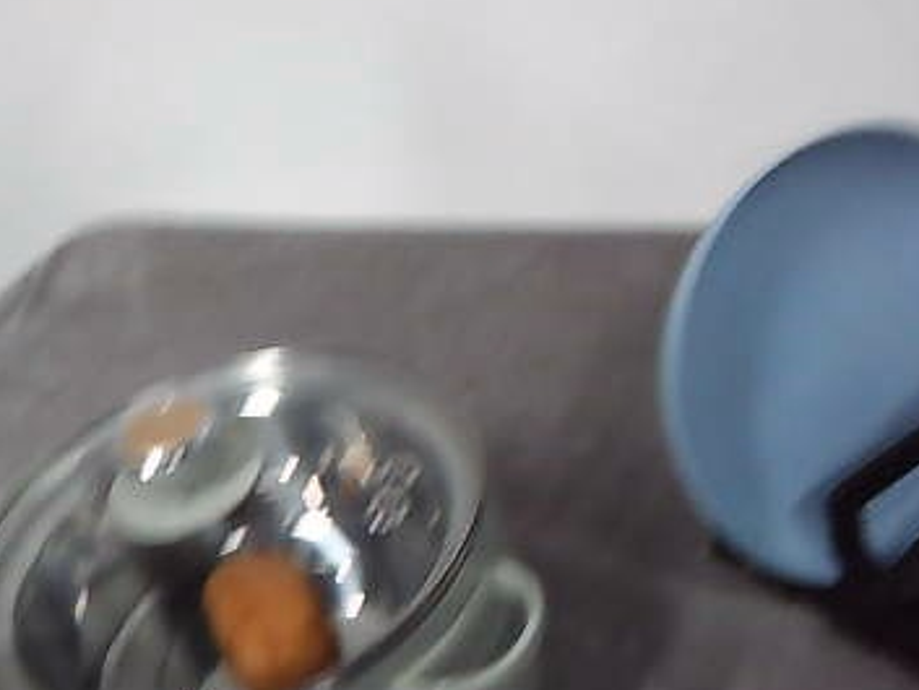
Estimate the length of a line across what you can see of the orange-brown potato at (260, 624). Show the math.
Actual size ≈ 4.7 cm
Edge pixels: (220, 644), (315, 597)
Apparent size = sqrt((315 - 220)^2 + (644 - 597)^2) = 106 px
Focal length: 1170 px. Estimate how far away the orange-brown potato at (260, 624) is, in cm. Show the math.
Distance = focal length * actual size / apparent size = 1170 * 4.7 / 106 = 51.9 cm
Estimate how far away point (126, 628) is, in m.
0.560
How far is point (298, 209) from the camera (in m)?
1.020
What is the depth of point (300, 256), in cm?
97.2
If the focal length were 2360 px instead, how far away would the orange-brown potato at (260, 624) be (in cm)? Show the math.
Distance = focal length * actual size / apparent size = 2360 * 4.7 / 106 = 104.6 cm
